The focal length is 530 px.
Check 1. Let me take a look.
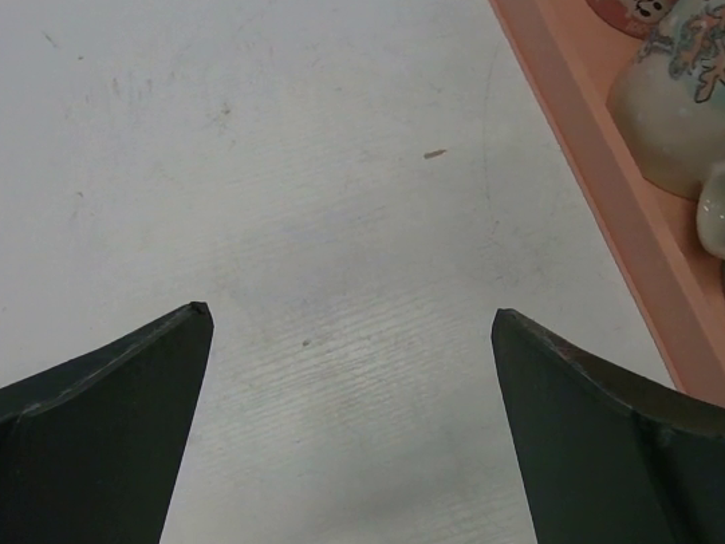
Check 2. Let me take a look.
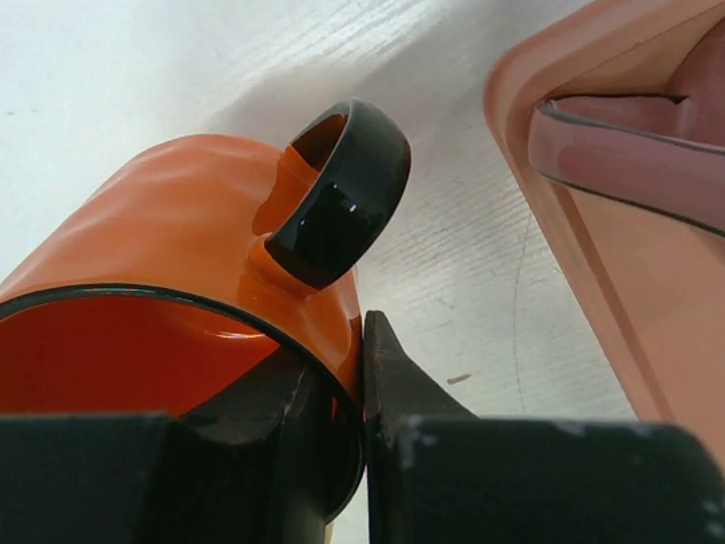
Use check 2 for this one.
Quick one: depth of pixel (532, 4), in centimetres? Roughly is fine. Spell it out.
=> Seventeen centimetres
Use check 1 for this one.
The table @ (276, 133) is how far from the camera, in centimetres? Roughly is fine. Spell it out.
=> Thirty centimetres
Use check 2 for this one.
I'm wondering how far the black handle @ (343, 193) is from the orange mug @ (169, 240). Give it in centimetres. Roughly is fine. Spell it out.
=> Four centimetres
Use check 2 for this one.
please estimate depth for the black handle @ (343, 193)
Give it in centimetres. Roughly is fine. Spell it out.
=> Nine centimetres
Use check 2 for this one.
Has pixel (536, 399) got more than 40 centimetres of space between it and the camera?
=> No
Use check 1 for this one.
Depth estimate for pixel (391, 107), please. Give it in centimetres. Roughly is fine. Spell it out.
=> Thirty centimetres
